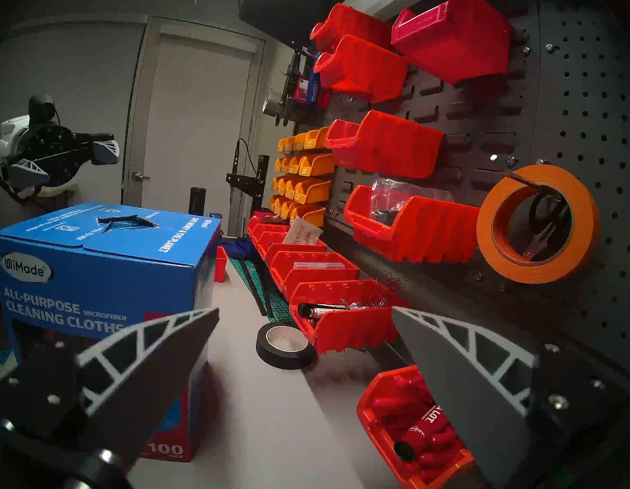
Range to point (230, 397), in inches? It's 13.7 in away.
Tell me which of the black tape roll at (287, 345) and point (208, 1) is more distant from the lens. My answer is point (208, 1).
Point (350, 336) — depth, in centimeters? Maybe 37.2 cm.
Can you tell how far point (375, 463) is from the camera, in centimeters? 28.9 cm from the camera.
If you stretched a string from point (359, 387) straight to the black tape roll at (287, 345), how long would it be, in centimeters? About 14.4 cm, straight-line.
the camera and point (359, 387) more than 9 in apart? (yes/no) yes
